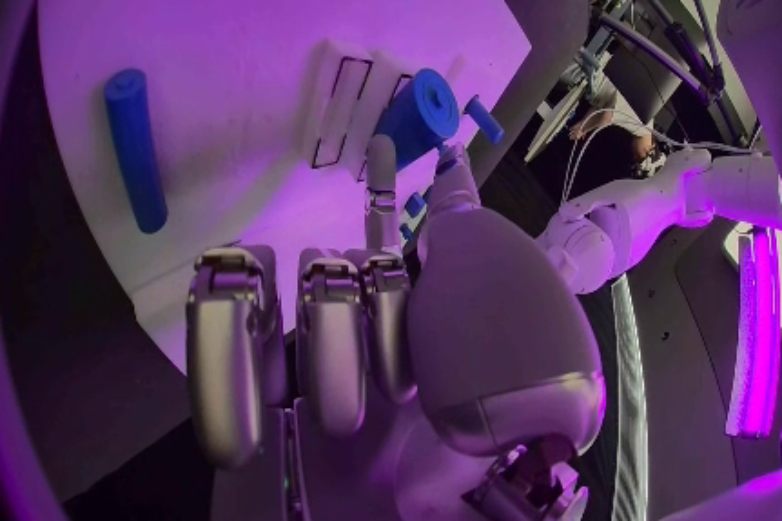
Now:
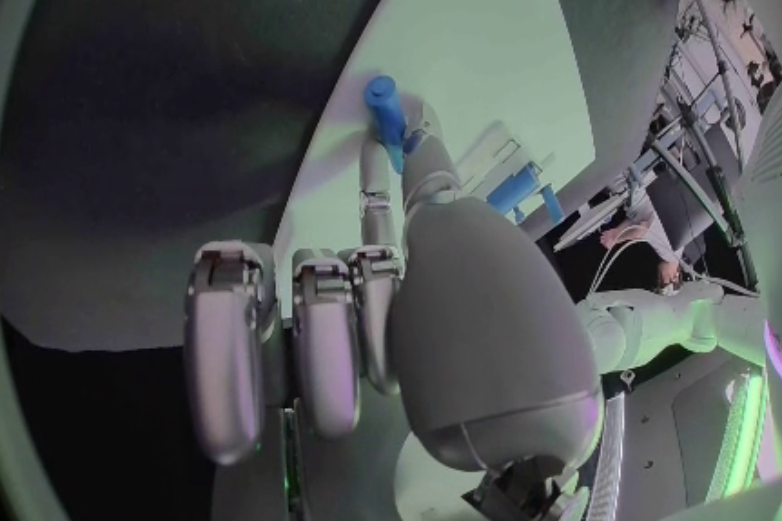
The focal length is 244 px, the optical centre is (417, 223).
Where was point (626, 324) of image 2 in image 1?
[611, 225]
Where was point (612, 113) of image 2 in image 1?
out of view
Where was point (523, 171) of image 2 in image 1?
[396, 96]
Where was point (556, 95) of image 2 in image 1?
out of view
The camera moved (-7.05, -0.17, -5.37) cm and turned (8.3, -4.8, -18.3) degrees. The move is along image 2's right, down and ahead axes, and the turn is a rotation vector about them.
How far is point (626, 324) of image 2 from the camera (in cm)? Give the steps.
Match in image 1: (611, 225)
Lens distortion: too large to triangulate
Estimated depth: about 29.6 cm
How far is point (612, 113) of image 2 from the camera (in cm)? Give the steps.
Match in image 1: out of view, so can't triangulate
Estimated depth: about 23.0 cm
